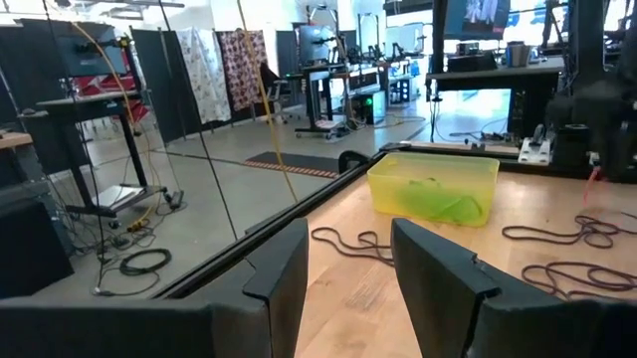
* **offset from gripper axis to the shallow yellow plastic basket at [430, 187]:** Right by 146 mm / down by 110 mm.
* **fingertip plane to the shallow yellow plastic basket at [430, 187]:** 339 mm.
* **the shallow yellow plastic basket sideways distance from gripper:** Right by 146 mm.
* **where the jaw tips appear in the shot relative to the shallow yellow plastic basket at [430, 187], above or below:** Below.
